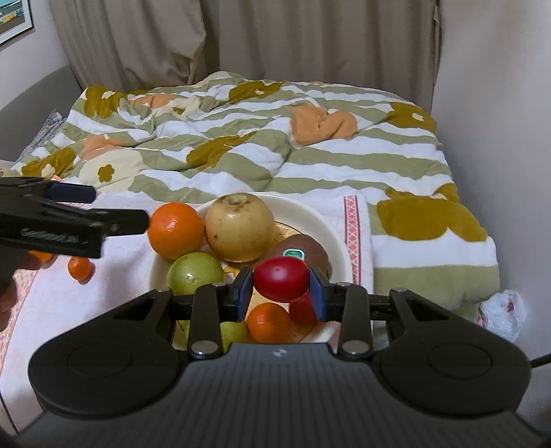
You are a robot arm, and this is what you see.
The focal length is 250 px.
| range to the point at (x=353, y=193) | 523 mm |
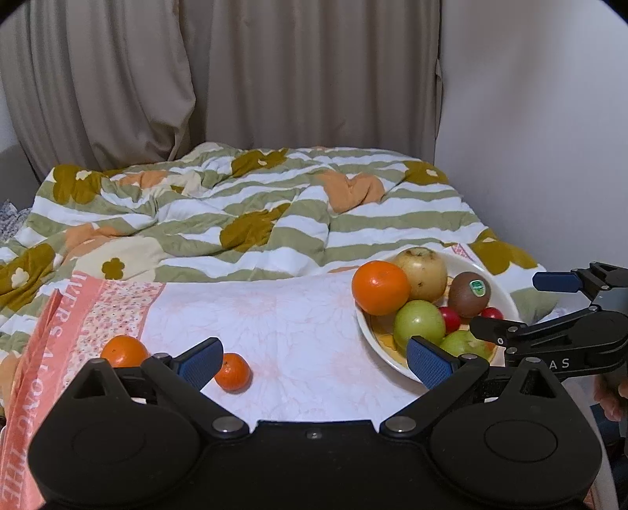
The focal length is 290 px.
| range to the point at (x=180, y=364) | 102 mm |
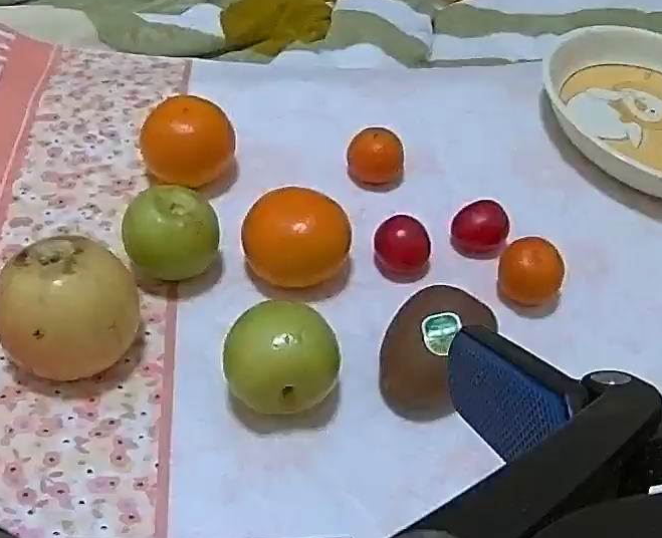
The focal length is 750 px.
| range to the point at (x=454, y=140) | 514 mm |
